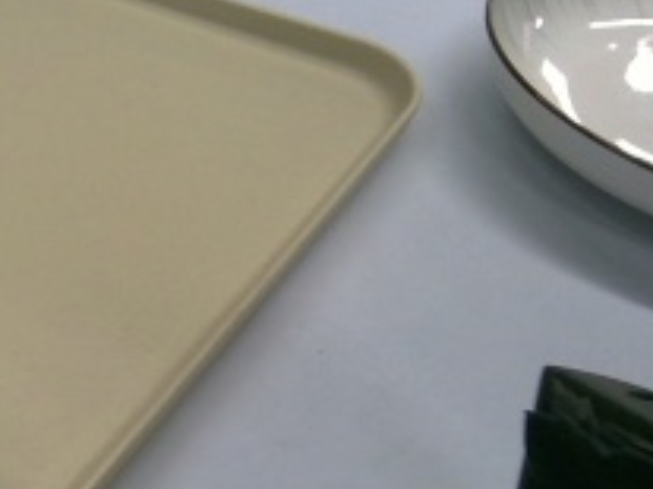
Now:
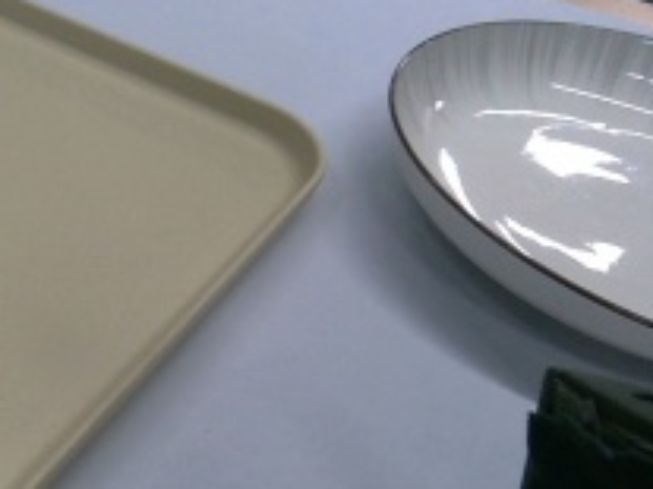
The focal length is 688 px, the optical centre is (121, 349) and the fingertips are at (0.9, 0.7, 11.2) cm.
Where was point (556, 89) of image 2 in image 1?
out of view
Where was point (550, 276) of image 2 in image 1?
out of view
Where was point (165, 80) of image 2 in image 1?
[251, 26]
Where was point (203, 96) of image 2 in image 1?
[290, 38]
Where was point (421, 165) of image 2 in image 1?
[526, 84]
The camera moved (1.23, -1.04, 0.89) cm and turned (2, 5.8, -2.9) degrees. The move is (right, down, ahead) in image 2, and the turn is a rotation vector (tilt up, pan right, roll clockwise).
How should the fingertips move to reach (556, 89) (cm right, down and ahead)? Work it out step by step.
Match in image 1: out of view, so can't triangulate
Depth ~ 27.9 cm
Right of the camera ~ 17.8 cm
Down from the camera ~ -10.6 cm
Offset = (right, down, depth) - fingertips = (17.8, -10.6, 27.9) - (0.9, 0.7, 11.2) = (16.9, -11.3, 16.7) cm
Would closing now pinch that exact spot? no
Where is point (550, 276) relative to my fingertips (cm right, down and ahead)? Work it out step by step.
Match in image 1: out of view, so can't triangulate
Depth ~ 17.9 cm
Right of the camera = (x - centre x) * depth / focal length = (550 - 121) * 17.9 / 688 = 11.2 cm
Down from the camera = (y - centre y) * depth / focal length = (276 - 349) * 17.9 / 688 = -1.9 cm
Offset = (right, down, depth) - fingertips = (11.2, -1.9, 17.9) - (0.9, 0.7, 11.2) = (10.3, -2.6, 6.7) cm
Would closing now pinch that exact spot? no
